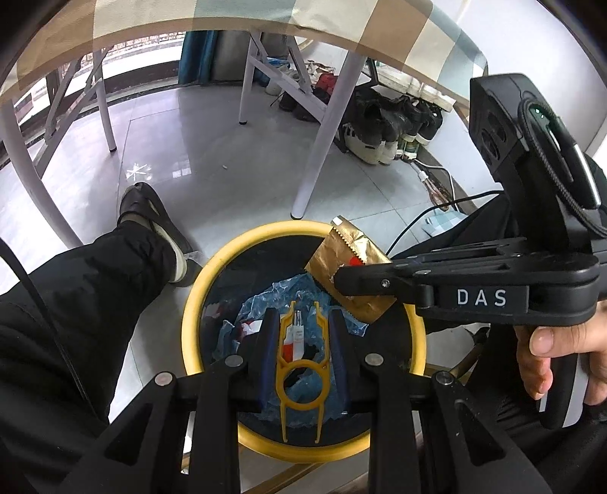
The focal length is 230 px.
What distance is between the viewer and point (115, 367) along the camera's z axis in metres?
0.157

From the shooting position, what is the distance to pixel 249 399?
0.065m

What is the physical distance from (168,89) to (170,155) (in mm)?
706

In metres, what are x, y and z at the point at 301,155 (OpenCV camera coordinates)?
(-0.003, -0.344, 0.725)

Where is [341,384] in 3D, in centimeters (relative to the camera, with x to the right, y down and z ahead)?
(1.4, 4.5, 7.5)

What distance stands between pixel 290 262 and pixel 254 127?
69.7cm

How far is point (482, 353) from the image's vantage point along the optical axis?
18.3cm

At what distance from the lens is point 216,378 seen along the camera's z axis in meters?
0.067

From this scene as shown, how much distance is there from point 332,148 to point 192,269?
65.6cm

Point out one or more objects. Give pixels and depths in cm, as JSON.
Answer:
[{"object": "open bin", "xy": [189, 315], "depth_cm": 17.5}]

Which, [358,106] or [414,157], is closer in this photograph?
[358,106]

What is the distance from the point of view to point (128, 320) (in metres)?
0.219

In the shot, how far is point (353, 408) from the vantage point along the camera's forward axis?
0.065 metres

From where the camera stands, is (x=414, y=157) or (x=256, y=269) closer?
(x=256, y=269)

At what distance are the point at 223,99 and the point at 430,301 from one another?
1.139m

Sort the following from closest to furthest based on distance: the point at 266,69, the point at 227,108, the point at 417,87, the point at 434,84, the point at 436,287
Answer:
the point at 436,287
the point at 434,84
the point at 266,69
the point at 417,87
the point at 227,108

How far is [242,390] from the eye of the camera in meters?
0.068

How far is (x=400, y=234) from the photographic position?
2.114 ft
